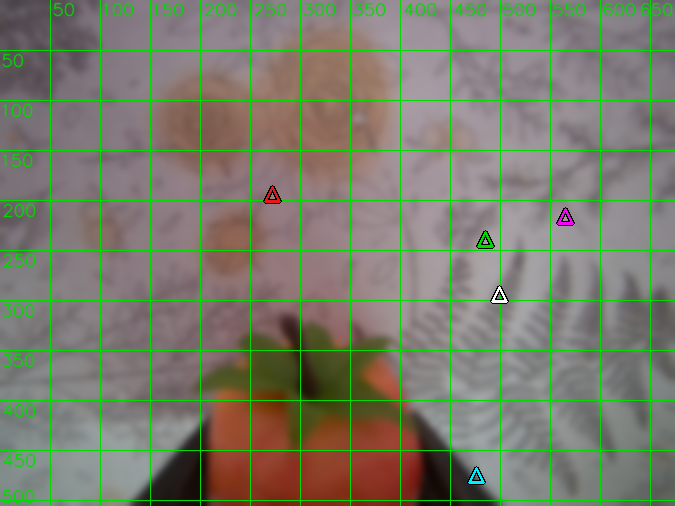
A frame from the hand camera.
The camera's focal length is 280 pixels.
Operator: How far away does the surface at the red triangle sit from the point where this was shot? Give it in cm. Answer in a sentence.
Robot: The surface at the red triangle sits 9.9 cm from the camera.
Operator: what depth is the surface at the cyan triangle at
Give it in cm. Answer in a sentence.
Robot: The distance from the camera to the surface at the cyan triangle comes out to 11.6 cm.
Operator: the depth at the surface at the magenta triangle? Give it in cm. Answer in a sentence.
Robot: Judging by eye, the surface at the magenta triangle is 11.0 cm from the camera.
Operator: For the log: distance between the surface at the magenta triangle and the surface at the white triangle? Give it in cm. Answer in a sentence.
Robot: In the real scene, the surface at the magenta triangle and the surface at the white triangle are separated by 3.5 cm, point to point.
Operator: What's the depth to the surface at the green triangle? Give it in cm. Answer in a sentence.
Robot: Seen from the camera, the surface at the green triangle lies at a depth of 10.8 cm.
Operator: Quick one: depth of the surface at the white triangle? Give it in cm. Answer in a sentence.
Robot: The distance between the lens and the surface at the white triangle is 11.0 cm.
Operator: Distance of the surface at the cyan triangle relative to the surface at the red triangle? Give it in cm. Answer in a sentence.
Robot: Measured point to point, the surface at the red triangle and the surface at the cyan triangle are 13.1 cm apart.
